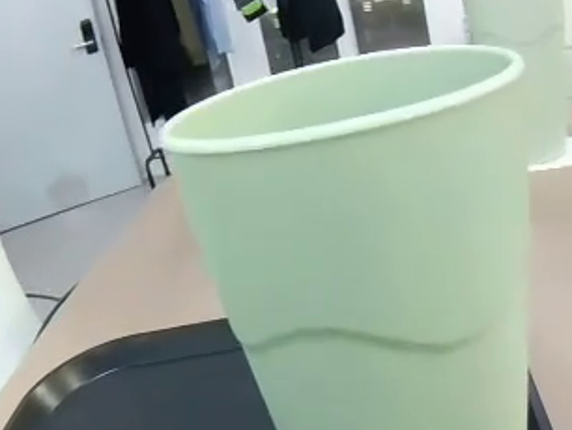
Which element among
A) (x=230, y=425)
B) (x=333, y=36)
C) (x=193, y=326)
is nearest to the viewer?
(x=230, y=425)

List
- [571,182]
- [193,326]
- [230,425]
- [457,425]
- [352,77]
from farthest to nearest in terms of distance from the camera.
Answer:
[571,182], [193,326], [230,425], [352,77], [457,425]

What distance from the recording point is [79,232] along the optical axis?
11.933 feet

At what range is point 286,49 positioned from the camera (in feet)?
12.358

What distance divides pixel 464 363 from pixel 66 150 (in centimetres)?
415.6

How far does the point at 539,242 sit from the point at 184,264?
0.849ft

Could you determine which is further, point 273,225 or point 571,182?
point 571,182

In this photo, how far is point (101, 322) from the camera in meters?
0.451

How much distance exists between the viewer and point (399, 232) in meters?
0.127

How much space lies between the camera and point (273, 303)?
0.143 meters

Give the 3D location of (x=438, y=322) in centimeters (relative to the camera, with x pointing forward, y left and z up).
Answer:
(13.7, -3.1, -2.2)

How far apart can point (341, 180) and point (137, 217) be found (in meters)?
0.558

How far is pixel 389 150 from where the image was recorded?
4.75 inches

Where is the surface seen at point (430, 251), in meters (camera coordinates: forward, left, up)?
(0.130, -0.028, -0.007)

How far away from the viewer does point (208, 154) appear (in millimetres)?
132

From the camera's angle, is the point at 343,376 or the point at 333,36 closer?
the point at 343,376

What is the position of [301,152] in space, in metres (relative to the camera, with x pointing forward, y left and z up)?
(0.122, -0.003, 0.011)

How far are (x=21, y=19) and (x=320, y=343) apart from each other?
4154 millimetres

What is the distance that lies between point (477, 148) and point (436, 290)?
0.098ft

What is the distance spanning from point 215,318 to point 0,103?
13.202 feet

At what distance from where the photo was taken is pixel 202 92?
3820 millimetres

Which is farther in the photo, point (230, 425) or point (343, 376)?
point (230, 425)

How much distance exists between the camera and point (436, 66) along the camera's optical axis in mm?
182
